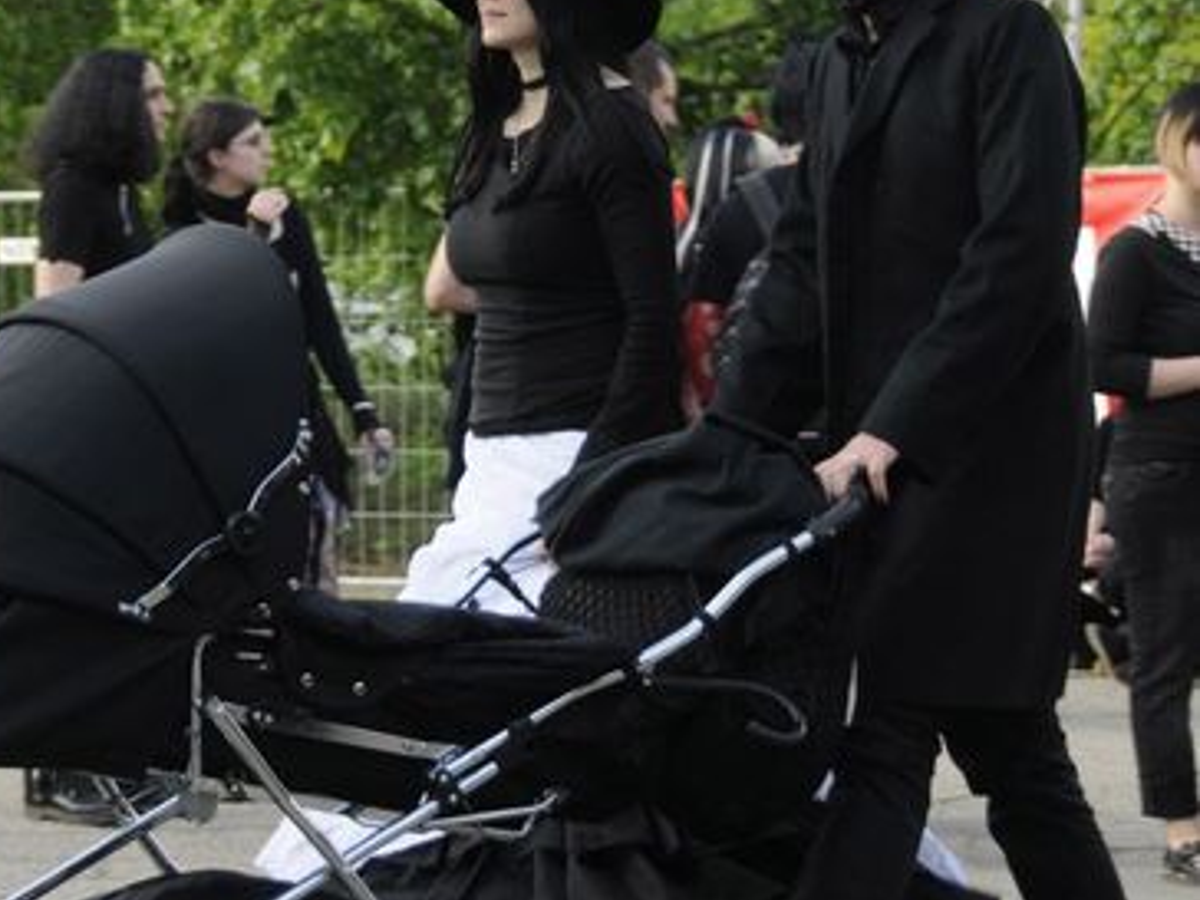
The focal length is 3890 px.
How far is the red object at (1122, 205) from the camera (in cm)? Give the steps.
Endpoints: (1103, 167), (1103, 244)
Real size ≈ 28.3 cm
Size in the image = 244 − 167 = 77 px
Depth = focal length × real size / size in the image = 3890 × 28.3 / 77 = 1429.7 cm
